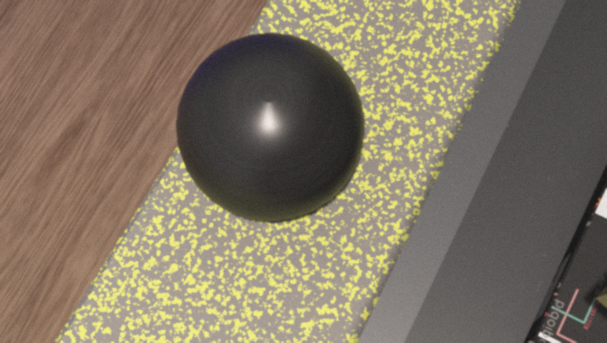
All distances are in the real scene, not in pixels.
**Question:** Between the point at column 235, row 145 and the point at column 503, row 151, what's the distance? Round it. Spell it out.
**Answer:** ten centimetres

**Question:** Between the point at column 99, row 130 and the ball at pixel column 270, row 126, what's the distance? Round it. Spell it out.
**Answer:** one hundred two centimetres

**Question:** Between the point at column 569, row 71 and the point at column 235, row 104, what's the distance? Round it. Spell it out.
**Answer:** thirteen centimetres

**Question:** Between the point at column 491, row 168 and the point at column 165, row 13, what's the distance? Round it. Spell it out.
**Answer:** one hundred one centimetres

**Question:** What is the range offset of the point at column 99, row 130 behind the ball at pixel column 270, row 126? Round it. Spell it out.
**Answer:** one hundred centimetres

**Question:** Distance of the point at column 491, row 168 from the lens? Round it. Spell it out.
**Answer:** forty-six centimetres

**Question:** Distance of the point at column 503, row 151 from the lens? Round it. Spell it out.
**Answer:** forty-six centimetres

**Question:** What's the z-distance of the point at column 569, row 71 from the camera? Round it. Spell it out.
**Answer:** forty-seven centimetres

